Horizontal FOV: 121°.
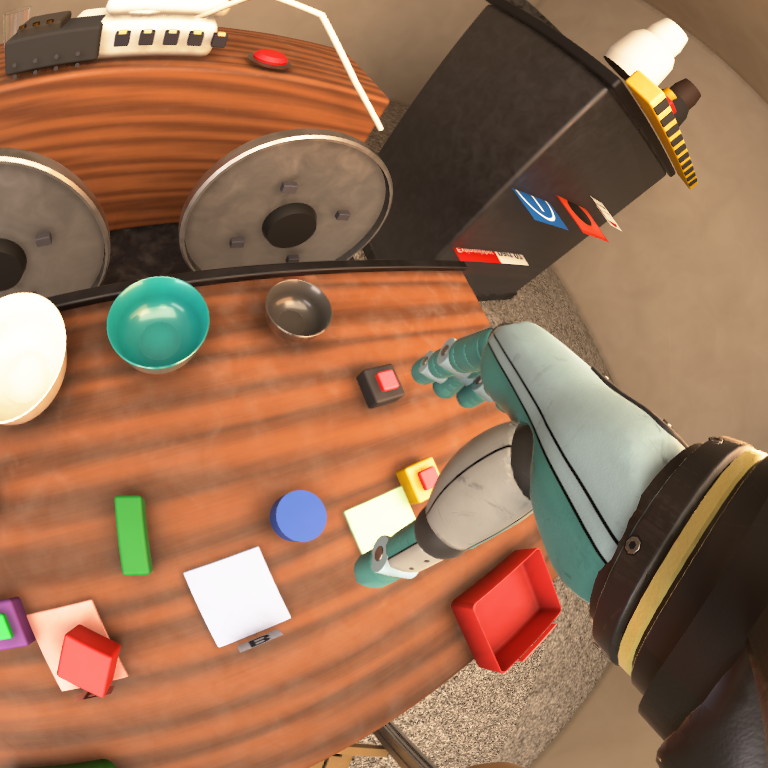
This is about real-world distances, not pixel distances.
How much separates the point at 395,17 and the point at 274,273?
3551 millimetres

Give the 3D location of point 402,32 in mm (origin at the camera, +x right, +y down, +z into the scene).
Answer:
(174, -3301, 2282)

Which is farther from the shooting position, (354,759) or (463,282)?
(354,759)

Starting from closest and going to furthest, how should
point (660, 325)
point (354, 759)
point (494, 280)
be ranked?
1. point (354, 759)
2. point (494, 280)
3. point (660, 325)

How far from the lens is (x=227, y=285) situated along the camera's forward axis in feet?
1.505

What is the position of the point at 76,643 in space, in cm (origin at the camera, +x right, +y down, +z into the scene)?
(-27.1, 22.9, 17.8)

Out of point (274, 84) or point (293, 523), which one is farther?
point (274, 84)

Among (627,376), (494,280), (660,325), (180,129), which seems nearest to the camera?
(180,129)

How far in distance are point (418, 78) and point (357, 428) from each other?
411.6cm

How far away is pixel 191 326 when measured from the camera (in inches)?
15.59

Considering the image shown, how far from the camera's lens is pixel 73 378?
31.2cm

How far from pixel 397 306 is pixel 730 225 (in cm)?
298.8

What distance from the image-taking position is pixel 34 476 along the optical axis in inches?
9.89

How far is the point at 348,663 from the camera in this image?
1.110 feet

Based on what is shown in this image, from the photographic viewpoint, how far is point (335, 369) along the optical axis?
0.493 m

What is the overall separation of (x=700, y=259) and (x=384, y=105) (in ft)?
8.962

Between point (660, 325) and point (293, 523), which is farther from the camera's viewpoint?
point (660, 325)

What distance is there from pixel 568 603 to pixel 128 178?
259.4cm

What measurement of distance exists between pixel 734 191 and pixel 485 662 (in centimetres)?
329.7

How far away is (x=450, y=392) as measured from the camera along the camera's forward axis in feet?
0.729

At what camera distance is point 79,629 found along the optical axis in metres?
0.203

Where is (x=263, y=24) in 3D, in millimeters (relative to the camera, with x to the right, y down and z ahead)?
(-978, -2918, 1801)

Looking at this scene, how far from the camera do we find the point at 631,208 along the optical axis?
2.302 metres
